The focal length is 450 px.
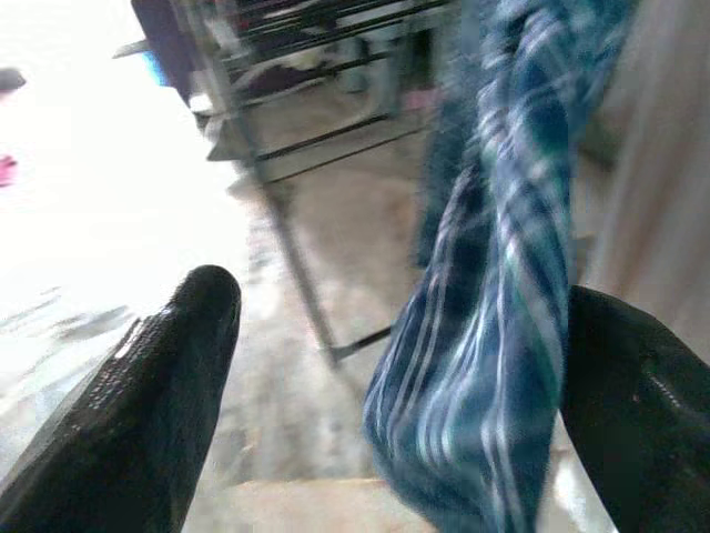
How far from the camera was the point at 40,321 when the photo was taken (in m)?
1.060

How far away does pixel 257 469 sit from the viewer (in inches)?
30.48

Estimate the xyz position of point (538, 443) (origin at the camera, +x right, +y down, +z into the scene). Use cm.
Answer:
(2.9, 2.9, 7.3)

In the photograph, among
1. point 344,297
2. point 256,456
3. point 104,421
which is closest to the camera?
point 104,421

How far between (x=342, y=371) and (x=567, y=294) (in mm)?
829

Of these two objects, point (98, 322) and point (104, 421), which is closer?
point (104, 421)

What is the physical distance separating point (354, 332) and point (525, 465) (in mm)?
863

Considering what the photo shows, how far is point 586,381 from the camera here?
0.247 feet

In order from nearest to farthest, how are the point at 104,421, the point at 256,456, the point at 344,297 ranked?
the point at 104,421 < the point at 256,456 < the point at 344,297

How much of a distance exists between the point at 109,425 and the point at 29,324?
1.260 meters

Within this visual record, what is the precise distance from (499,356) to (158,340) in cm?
5.5

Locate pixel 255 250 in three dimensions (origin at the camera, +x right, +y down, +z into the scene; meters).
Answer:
(-0.267, -0.039, 1.136)

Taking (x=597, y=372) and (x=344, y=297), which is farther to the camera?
(x=344, y=297)

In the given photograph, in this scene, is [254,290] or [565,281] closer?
[565,281]

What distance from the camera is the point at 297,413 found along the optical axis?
833mm

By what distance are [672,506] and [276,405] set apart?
84.3cm

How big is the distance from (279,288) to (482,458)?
98.5 cm

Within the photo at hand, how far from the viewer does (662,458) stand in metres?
0.062

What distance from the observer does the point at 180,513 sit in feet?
0.236

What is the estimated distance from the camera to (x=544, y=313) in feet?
0.245

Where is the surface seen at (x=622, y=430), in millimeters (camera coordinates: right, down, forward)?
(41, 26, 70)

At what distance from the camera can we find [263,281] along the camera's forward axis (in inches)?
41.58

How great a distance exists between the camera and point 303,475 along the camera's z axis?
2.487ft
